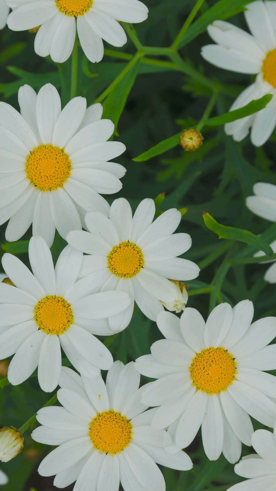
Point (121,242) lies at roughly 0.265 m from the camera.
Judging by eye, the thin flower stem at pixel (74,69) is 0.270 m from the camera.
Seen from the camera, point (81,400) lies at a depth of 0.270 m.
The distance between the lens and the narrow green leaf at pixel (236,234) is 0.263 m.
The depth of the white petal at pixel (213,428) is 0.266 m.
The distance between the lens and point (54,14) is 0.267 m.
The daisy center disc florets at pixel (213,370) appear at a camera distance of 0.262 m.
